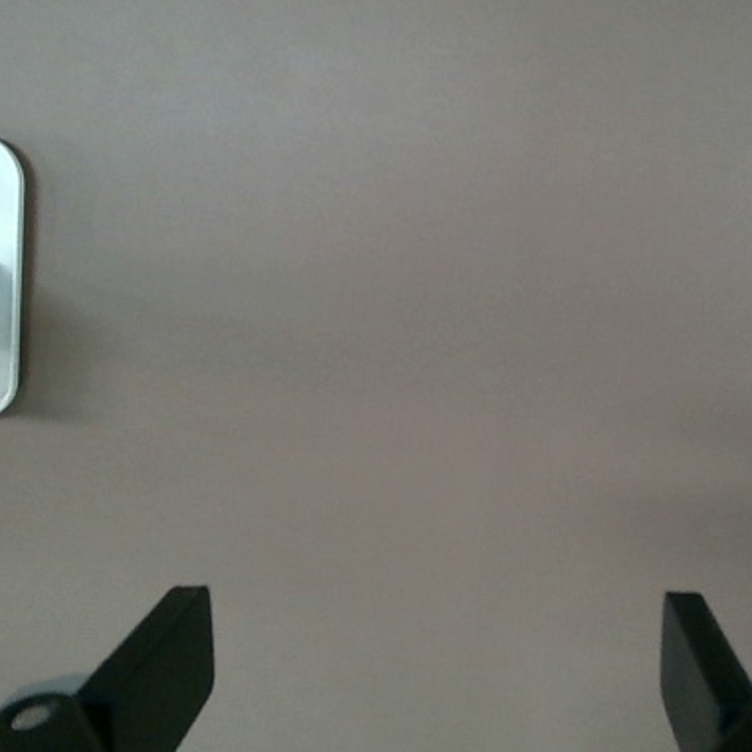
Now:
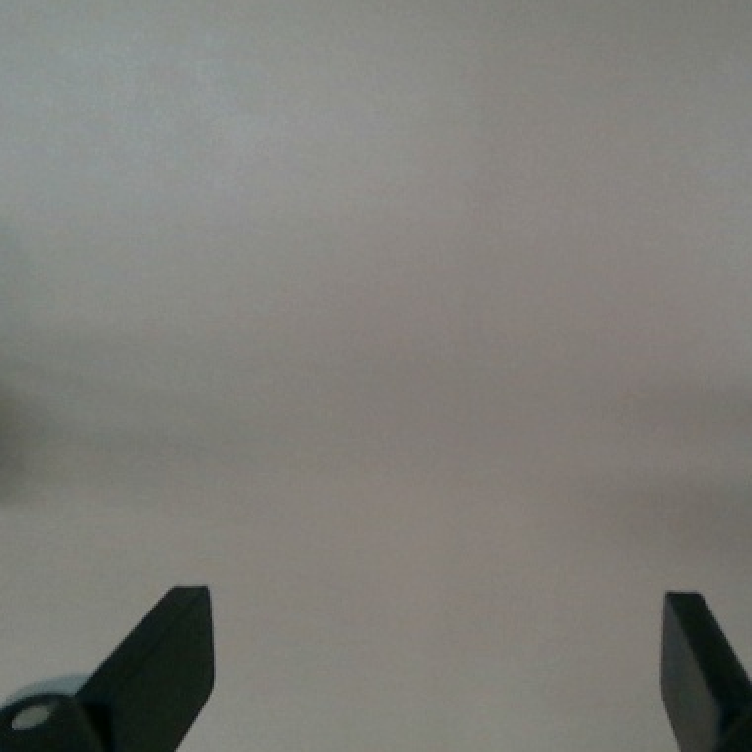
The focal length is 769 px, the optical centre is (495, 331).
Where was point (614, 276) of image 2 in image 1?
[668, 213]
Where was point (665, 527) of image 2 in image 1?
[710, 466]
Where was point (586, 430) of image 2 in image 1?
[635, 367]
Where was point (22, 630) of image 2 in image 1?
[81, 545]
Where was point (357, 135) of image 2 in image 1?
[419, 67]
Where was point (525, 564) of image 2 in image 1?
[569, 499]
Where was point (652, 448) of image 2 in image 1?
[699, 386]
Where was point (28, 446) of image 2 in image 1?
[91, 367]
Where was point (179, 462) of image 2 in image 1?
[235, 386]
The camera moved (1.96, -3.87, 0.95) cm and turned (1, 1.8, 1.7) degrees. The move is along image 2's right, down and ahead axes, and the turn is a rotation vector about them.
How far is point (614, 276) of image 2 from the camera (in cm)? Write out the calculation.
In image 1: (668, 213)
Lens distortion: small
With the camera's turn undone = (668, 213) rotated by (-1, -1.8, -1.7) degrees = (639, 223)
Shift in y = 223 − 276 = -53 px
Pixels from centre = 223 − 331 = -108 px
Depth = (focal length × move down − pixels from centre × move ahead) ÷ shift = (769 × (-3.87) − (-108) × 0.95) ÷ (-53) = (-2976.03 − (-102.6)) ÷ (-53) = -2873.43 ÷ (-53) = 54.2 cm
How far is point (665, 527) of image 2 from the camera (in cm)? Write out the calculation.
In image 1: (710, 466)
Lens distortion: small
With the camera's turn undone = (710, 466) rotated by (-1, -1.8, -1.7) degrees = (689, 473)
Shift in y = 473 − 527 = -54 px
Pixels from centre = 473 − 331 = 142 px
Depth = (focal length × move down − pixels from centre × move ahead) ÷ shift = (769 × (-3.87) − 142 × 0.95) ÷ (-54) = (-2976.03 − 134.9) ÷ (-54) = -3110.93 ÷ (-54) = 57.6 cm
